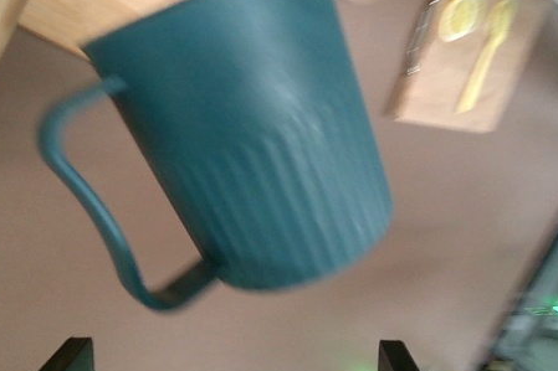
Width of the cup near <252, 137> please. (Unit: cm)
Roughly 10 centimeters
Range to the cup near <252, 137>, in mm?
Roughly 141 millimeters
